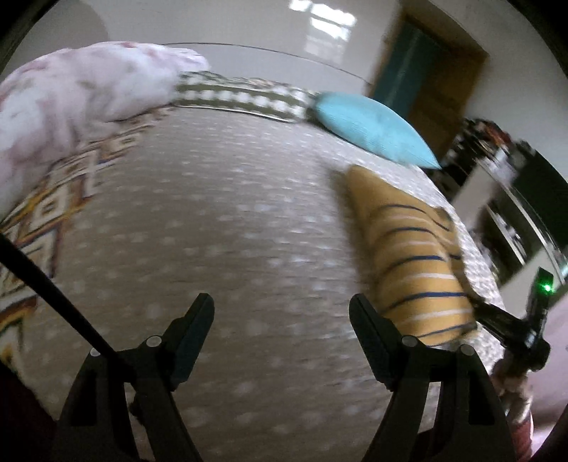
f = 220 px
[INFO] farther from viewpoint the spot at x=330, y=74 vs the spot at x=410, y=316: spot at x=330, y=74
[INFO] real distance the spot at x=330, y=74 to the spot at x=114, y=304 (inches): 87.7
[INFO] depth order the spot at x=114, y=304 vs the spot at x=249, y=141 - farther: spot at x=249, y=141
